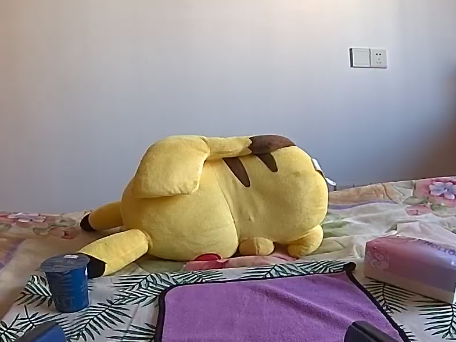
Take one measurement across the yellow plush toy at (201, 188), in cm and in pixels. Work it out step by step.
Physical size ≈ 21.5 cm
Edges: (196, 135), (207, 253)
Size in pixels = √((207 − 196)² + (253 − 135)²) = 119 px
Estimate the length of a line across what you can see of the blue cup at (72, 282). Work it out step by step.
Physical size ≈ 5.4 cm
Edges: (47, 282), (87, 282)
Size in pixels = 87 − 47 = 40 px
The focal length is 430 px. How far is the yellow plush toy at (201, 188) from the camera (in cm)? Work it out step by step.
Distance = focal length × physical size / size in pixels = 430 × 21.5 / 119 = 77.7 cm
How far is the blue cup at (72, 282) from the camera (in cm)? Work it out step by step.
Distance = focal length × physical size / size in pixels = 430 × 5.4 / 40 = 58.0 cm
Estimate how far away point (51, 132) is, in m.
1.737
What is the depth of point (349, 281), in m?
0.606
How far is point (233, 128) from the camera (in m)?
1.760
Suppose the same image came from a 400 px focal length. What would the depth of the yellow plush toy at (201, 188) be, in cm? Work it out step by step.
Distance = focal length × physical size / size in pixels = 400 × 21.5 / 119 = 72.3 cm
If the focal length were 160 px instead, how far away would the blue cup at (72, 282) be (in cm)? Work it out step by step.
Distance = focal length × physical size / size in pixels = 160 × 5.4 / 40 = 21.6 cm
